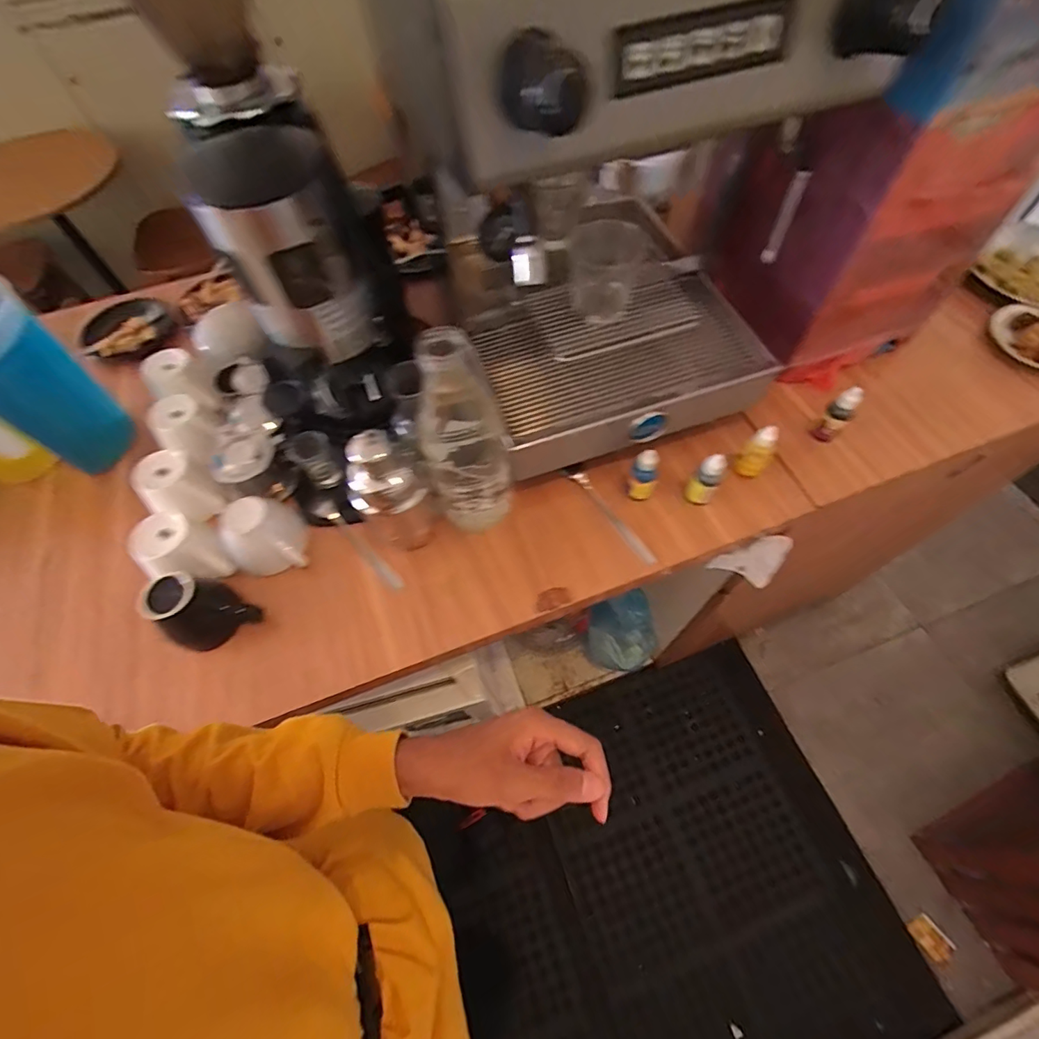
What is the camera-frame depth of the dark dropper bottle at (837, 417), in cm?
61.0
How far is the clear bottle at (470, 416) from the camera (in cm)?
49.8
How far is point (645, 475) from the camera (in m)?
0.576
